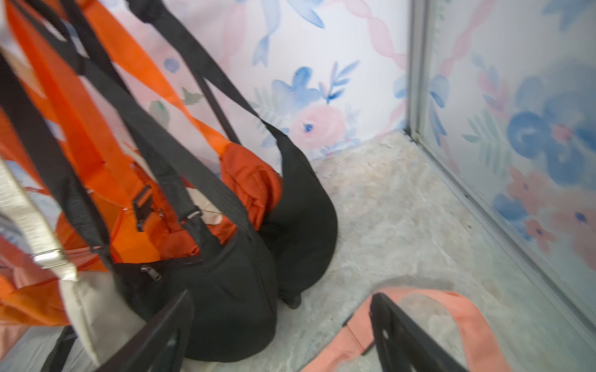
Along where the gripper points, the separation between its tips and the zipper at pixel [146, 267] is 7.0 in.
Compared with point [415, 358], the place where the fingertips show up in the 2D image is higher.
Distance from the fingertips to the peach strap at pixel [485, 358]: 11.9 in.
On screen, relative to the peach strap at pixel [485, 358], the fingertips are higher.
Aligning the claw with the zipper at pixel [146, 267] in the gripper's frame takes 8.7 in to the left and 6.6 in down.
